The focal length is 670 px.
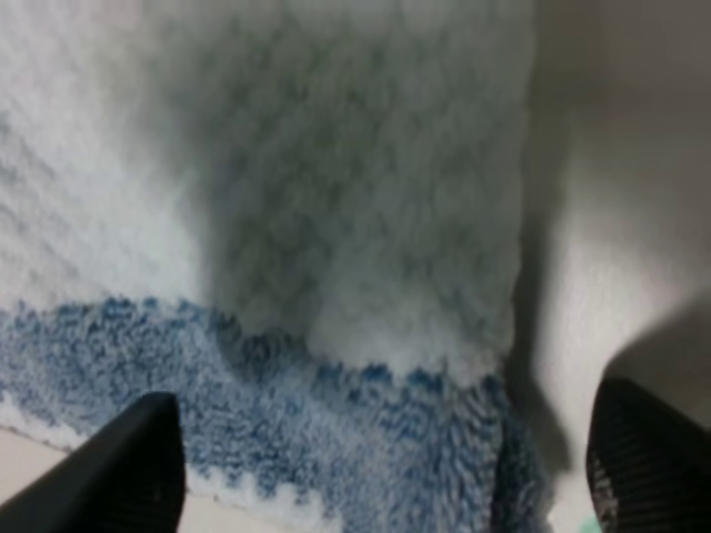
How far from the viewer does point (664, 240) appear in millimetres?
102

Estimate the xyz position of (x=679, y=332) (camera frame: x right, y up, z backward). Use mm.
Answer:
(52, -11, -108)

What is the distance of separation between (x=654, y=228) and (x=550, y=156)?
1.9 centimetres

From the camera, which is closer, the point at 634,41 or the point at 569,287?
the point at 634,41

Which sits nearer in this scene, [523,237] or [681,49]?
[681,49]

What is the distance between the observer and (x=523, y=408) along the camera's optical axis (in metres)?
0.127

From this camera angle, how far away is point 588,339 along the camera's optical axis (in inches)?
4.52

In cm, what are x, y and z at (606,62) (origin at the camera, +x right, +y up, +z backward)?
(3.5, 2.7, -9.3)

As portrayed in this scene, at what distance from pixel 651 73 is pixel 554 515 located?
89 mm

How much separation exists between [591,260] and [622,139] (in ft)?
0.066

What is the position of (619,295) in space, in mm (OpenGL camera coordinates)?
(43, -5, -109)

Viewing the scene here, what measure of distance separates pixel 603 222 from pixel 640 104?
0.019 meters

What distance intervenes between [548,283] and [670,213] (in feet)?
0.071

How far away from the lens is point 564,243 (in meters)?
0.108

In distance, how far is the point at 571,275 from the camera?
0.110 m

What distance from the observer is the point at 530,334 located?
119 millimetres

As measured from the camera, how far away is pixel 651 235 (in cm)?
10.2

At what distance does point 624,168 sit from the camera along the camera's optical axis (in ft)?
0.326

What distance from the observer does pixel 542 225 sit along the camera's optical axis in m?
0.108
